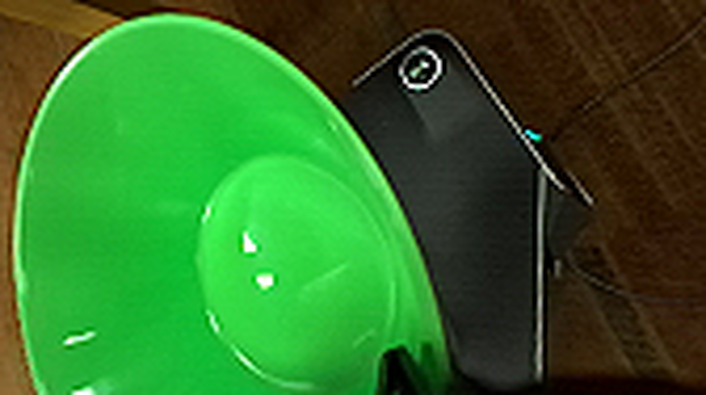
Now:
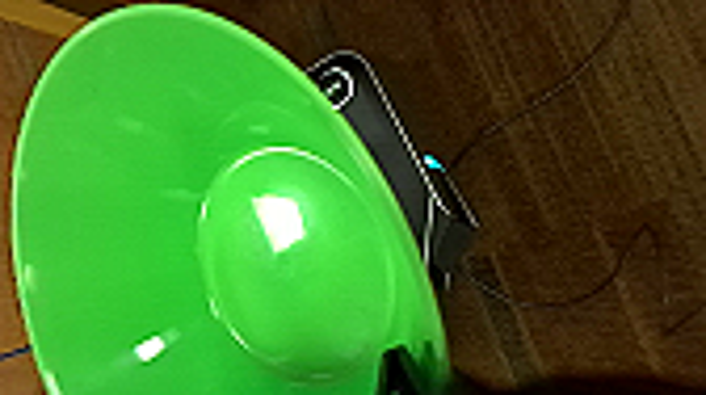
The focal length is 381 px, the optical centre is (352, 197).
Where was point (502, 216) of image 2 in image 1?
[610, 200]
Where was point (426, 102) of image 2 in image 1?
[510, 85]
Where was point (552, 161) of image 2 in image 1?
[669, 133]
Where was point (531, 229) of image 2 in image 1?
[648, 211]
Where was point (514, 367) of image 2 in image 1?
[639, 372]
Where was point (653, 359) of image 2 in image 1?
out of view
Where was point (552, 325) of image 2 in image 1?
[686, 322]
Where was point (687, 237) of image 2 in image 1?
out of view
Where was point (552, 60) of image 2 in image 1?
[659, 20]
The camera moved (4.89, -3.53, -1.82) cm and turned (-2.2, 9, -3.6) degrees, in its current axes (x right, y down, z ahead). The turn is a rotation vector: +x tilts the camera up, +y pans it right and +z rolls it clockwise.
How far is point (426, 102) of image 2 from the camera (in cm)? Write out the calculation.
Match in image 1: (510, 85)
Lens distortion: small
With the camera's turn undone = (510, 85) rotated by (2.2, -9, 3.6) degrees = (452, 83)
Disparity in x = 452 - 426 = 26 px
Pixels from centre = 452 - 352 = 100 px
Depth = (focal length * move right - pixels from centre * move ahead) / disparity = (381 * 4.89 - 100 * (-1.82)) / 26 = (1863.09 - (-182)) / 26 = 2045.09 / 26 = 78.7 cm
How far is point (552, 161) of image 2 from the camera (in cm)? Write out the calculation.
Match in image 1: (669, 133)
Lens distortion: small
With the camera's turn undone = (669, 133) rotated by (2.2, -9, 3.6) degrees = (584, 142)
Disparity in x = 584 - 552 = 32 px
Pixels from centre = 584 - 352 = 232 px
Depth = (focal length * move right - pixels from centre * move ahead) / disparity = (381 * 4.89 - 232 * (-1.82)) / 32 = (1863.09 - (-422.24)) / 32 = 2285.33 / 32 = 71.4 cm
